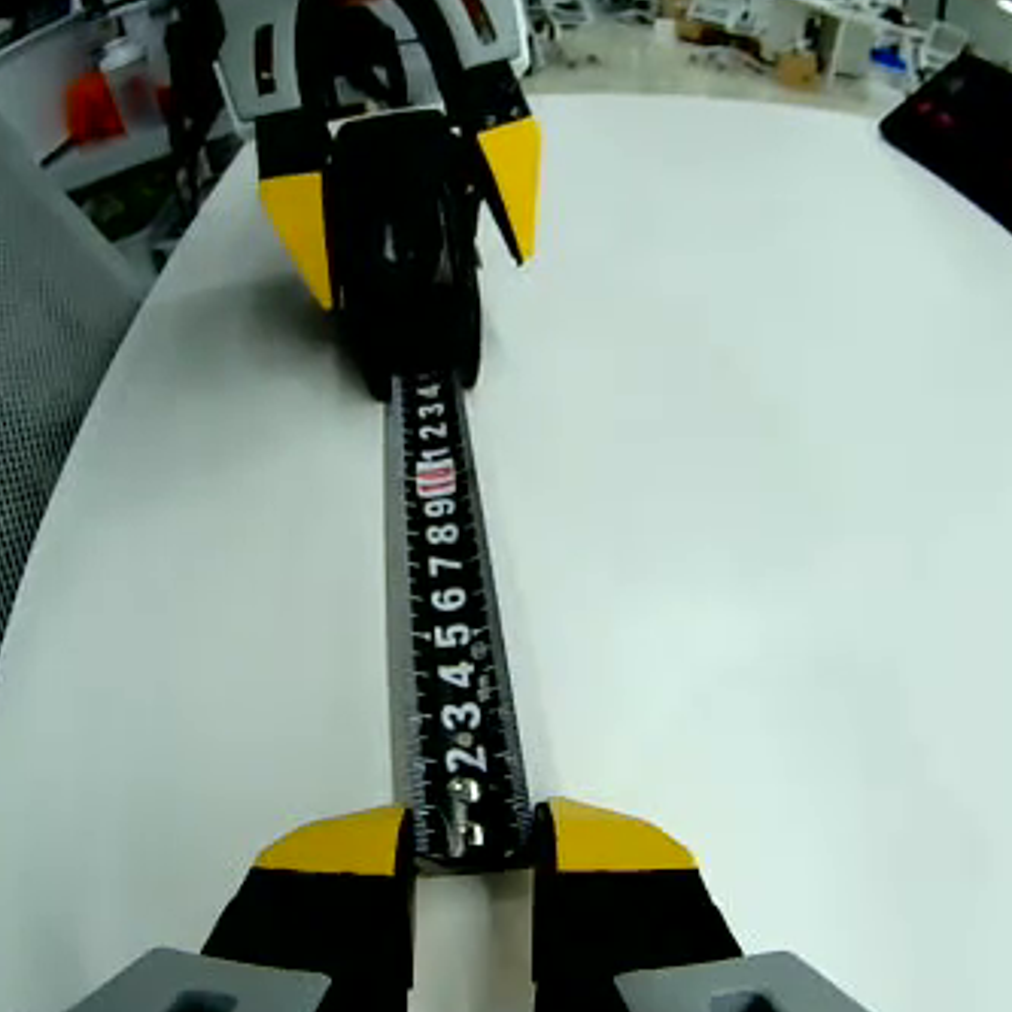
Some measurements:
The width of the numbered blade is 1.0 inches.
